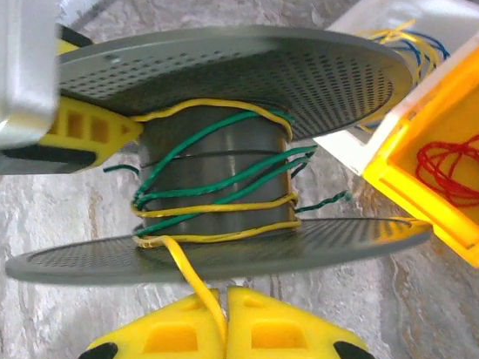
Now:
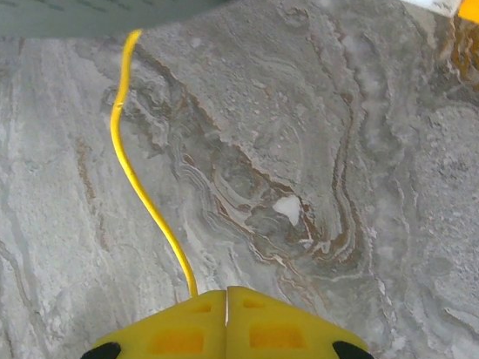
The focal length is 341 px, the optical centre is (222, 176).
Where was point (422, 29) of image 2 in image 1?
[346, 174]
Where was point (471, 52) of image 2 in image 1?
[371, 198]
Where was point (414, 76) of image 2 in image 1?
[335, 204]
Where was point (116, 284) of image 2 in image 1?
[101, 308]
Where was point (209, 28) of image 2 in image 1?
hidden
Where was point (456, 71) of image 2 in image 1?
[360, 208]
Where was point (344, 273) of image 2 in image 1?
hidden
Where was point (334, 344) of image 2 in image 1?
on the gripper
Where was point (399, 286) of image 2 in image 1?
hidden
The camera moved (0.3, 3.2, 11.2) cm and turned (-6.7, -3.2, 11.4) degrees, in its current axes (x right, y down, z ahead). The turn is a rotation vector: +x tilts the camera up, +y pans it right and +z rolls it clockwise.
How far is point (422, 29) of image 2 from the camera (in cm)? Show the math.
Same point in image 1: (346, 174)
Lens distortion: small
Without the rotation = (346, 174) rotated by (6.7, 3.2, -11.4) degrees = (363, 106)
Disparity in y = 106 - 29 = 77 px
Pixels from centre = 106 - 176 = -70 px
Depth = (focal length * move down - pixels from centre * move ahead) / disparity = (341 * 3.2 - (-70) * 11.2) / 77 = (1091.2 - (-784)) / 77 = 1875.2 / 77 = 24.4 cm
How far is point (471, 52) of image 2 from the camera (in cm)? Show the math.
Same point in image 1: (371, 198)
Lens distortion: small
Without the rotation = (371, 198) rotated by (6.7, 3.2, -11.4) degrees = (392, 126)
Disparity in x = 392 - 471 = -79 px
Pixels from centre = 392 - 222 = 170 px
Depth = (focal length * move right - pixels from centre * move ahead) / disparity = (341 * 0.3 - 170 * 11.2) / (-79) = (102.3 - 1904) / (-79) = -1801.7 / (-79) = 22.8 cm
